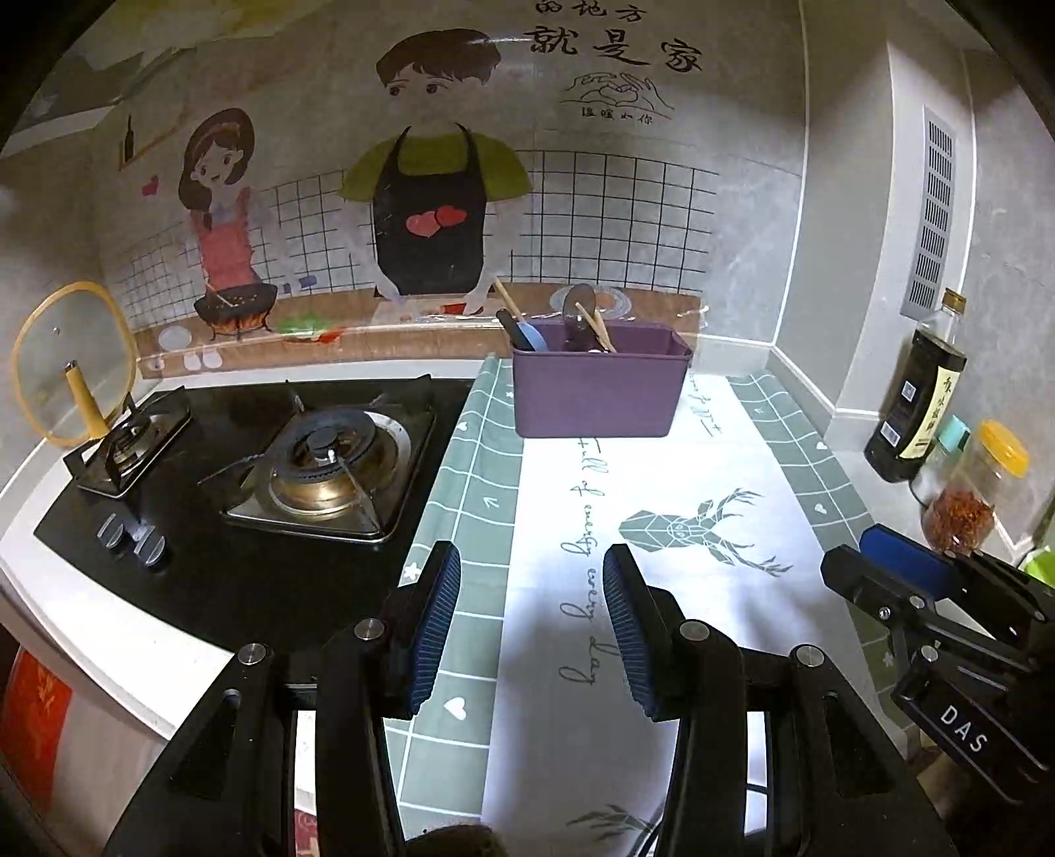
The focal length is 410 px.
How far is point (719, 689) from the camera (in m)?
0.057
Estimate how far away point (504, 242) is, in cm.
50.9
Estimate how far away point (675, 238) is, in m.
0.490
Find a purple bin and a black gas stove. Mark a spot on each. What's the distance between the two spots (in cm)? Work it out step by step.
Purple bin: at (566, 394), depth ≈ 41.4 cm
Black gas stove: at (254, 513), depth ≈ 33.1 cm
Gap in the image plane ≈ 33.1 cm
Depth gap = 41.4 − 33.1 = 8.3 cm
Total distance = √(gap in the image plane² + depth gap²) = √(33.1² + 8.3²) = 34.1 cm
